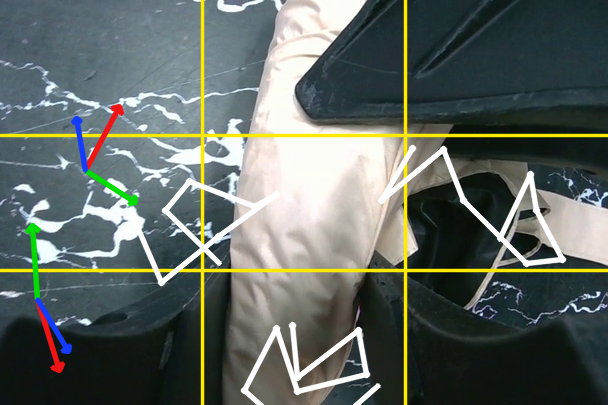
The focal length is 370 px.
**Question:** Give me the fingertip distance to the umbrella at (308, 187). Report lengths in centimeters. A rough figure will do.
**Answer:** Approximately 5 centimeters.

